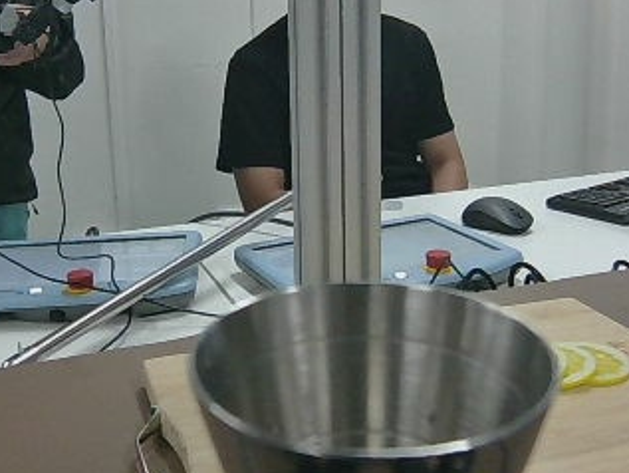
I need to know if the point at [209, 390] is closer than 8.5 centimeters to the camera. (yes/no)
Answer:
no
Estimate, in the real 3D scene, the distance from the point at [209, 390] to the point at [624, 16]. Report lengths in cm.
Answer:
270.8 centimeters
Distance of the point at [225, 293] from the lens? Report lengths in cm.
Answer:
109.2 centimeters.
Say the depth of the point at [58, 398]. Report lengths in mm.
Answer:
About 601 millimeters from the camera.
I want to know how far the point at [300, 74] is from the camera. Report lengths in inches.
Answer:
25.4 inches.
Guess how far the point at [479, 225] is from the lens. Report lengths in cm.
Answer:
Roughly 133.1 centimeters from the viewpoint.
